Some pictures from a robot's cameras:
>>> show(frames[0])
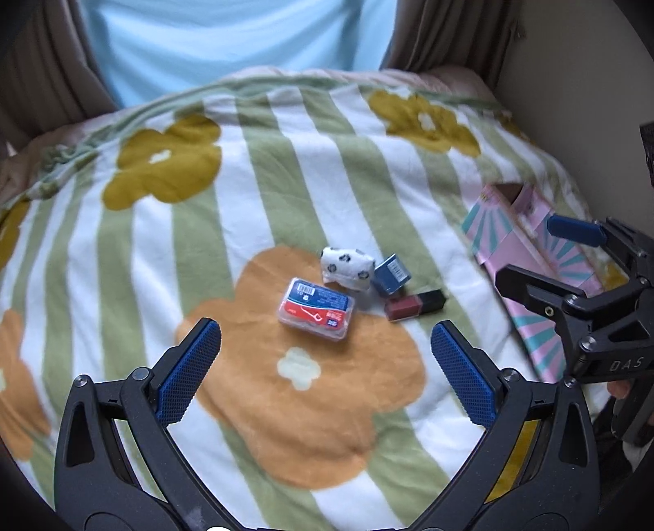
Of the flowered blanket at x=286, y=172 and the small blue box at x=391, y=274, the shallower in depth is the small blue box.
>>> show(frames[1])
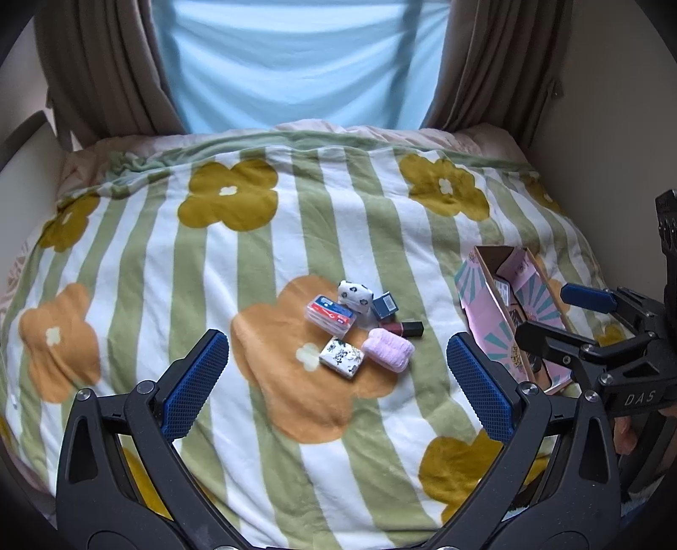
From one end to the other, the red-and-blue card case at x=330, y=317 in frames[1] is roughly 81 millimeters.
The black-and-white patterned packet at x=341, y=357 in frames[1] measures 66 millimeters across.
